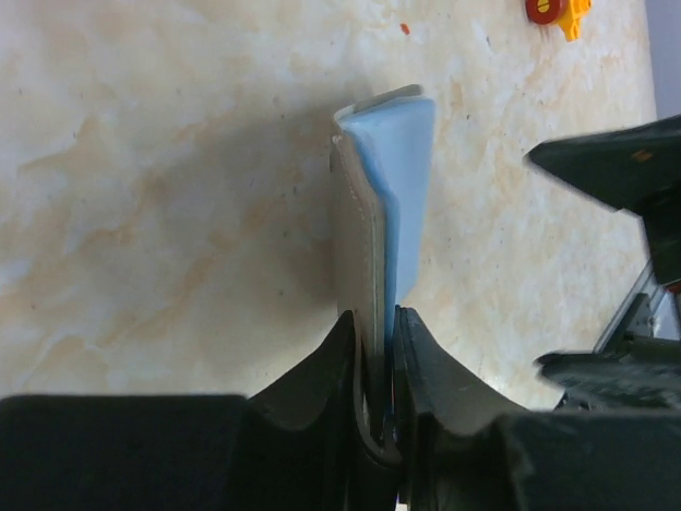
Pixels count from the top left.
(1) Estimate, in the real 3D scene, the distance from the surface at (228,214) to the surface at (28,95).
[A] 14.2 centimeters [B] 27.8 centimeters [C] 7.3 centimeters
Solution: C
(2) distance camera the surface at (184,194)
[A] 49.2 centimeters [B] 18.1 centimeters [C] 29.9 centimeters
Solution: B
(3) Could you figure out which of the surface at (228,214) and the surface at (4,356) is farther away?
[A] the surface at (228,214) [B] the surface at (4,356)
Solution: A
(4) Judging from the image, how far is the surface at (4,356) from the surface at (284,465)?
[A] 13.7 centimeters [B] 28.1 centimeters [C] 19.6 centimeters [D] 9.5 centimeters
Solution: A
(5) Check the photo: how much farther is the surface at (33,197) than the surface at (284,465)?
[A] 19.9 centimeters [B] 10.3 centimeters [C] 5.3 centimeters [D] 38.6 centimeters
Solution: B
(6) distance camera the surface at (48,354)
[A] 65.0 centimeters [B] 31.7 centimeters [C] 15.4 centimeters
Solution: C
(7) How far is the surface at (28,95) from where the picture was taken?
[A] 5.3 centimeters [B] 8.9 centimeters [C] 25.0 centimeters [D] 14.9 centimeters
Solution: D
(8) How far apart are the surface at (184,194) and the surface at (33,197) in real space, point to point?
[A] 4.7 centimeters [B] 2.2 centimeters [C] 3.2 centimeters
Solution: A
